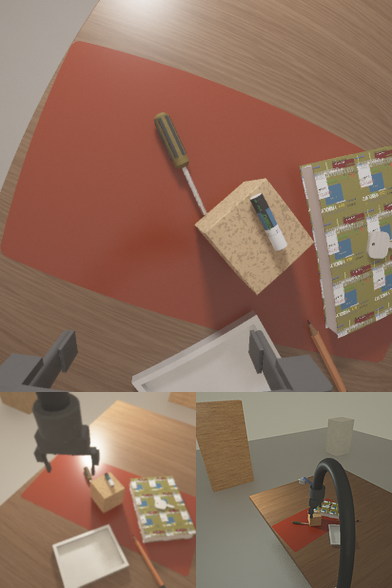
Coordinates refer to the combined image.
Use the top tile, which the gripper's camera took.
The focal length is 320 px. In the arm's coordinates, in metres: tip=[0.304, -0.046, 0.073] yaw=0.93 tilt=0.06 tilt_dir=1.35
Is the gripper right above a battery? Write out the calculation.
Battery: at (268, 222)
Spot straight below the gripper: (160, 274)
Gap right in the image ≈ 0.079 m
Gap up in the image ≈ 0.055 m
Image right, in the arm's axes = (cos(yaw), sin(yaw)) = (cos(0.93), sin(0.93)) = (0.598, 0.802)
Image up, in the arm's axes = (-sin(yaw), cos(yaw)) = (-0.802, 0.598)
Move = gap right × image right + gap up × image up = 0.079 × (0.598, 0.802) + 0.055 × (-0.802, 0.598) = (0.003, 0.096) m
Goal = tip + move = (0.304, -0.046) + (0.003, 0.096) = (0.307, 0.050) m
Length of the move = √(0.003² + 0.096²) = 0.096 m
Lined up (within 0.02 m)? 0.096 ≥ 0.02, so no
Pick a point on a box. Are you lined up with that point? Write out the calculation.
Box: at (251, 236)
Spot straight below the gripper: (160, 274)
Gap right in the image ≈ 0.070 m
Gap up in the image ≈ 0.043 m
Image right, in the arm's axes = (cos(yaw), sin(yaw)) = (cos(0.93), sin(0.93)) = (0.598, 0.802)
Image up, in the arm's axes = (-sin(yaw), cos(yaw)) = (-0.802, 0.598)
Move = gap right × image right + gap up × image up = 0.070 × (0.598, 0.802) + 0.043 × (-0.802, 0.598) = (0.007, 0.082) m
Goal = tip + move = (0.304, -0.046) + (0.007, 0.082) = (0.311, 0.036) m
Length of the move = √(0.007² + 0.082²) = 0.082 m
Lined up (within 0.02 m)? 0.082 ≥ 0.02, so no
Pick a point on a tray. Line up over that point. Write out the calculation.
Tray: at (209, 365)
Spot straight below the gripper: (160, 274)
Gap right in the image ≈ 0.048 m
Gap up in the image ≈ -0.101 m
Image right, in the arm's axes = (cos(yaw), sin(yaw)) = (cos(0.93), sin(0.93)) = (0.598, 0.802)
Image up, in the arm's axes = (-sin(yaw), cos(yaw)) = (-0.802, 0.598)
Move = gap right × image right + gap up × image up = 0.048 × (0.598, 0.802) + (-0.101) × (-0.802, 0.598) = (0.110, -0.022) m
Goal = tip + move = (0.304, -0.046) + (0.110, -0.022) = (0.414, -0.068) m
Length of the move = √(0.110² + (-0.022)²) = 0.112 m
Already lined up (within 0.02 m)? 0.112 ≥ 0.02, so no
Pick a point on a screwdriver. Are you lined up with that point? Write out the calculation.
Screwdriver: at (176, 151)
Spot straight below the gripper: (160, 274)
Gap right in the image ≈ 0.017 m
Gap up in the image ≈ 0.113 m
Image right, in the arm's axes = (cos(yaw), sin(yaw)) = (cos(0.93), sin(0.93)) = (0.598, 0.802)
Image up, in the arm's axes = (-sin(yaw), cos(yaw)) = (-0.802, 0.598)
Move = gap right × image right + gap up × image up = 0.017 × (0.598, 0.802) + 0.113 × (-0.802, 0.598) = (-0.080, 0.081) m
Goal = tip + move = (0.304, -0.046) + (-0.080, 0.081) = (0.224, 0.035) m
Length of the move = √((-0.080)² + 0.081²) = 0.114 m
Lined up (within 0.02 m)? 0.114 ≥ 0.02, so no
